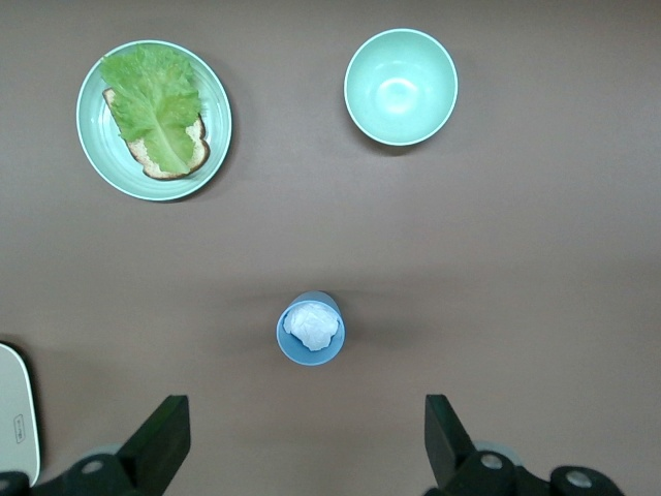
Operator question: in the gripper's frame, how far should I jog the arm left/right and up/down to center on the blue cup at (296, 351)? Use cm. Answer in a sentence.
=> To center the blue cup at (296, 351) on the tool axis, the gripper moves 3.6 cm left and 8.9 cm down.
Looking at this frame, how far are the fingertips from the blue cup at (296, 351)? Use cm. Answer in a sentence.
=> The distance separating the blue cup at (296, 351) from the fingertips is 33.7 cm.
